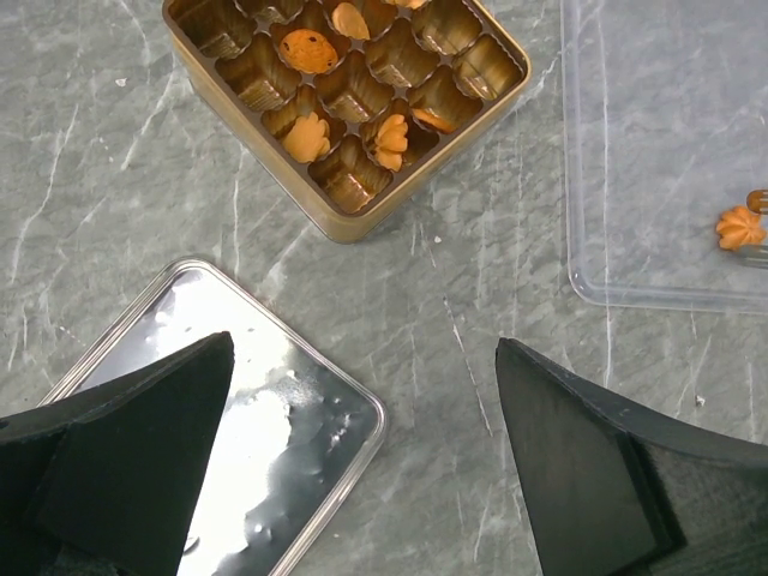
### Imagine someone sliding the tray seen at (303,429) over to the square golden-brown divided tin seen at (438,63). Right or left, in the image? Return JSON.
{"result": "right"}

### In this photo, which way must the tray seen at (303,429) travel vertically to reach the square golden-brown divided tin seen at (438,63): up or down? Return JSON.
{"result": "up"}

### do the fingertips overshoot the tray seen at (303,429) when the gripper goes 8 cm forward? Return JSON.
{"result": true}

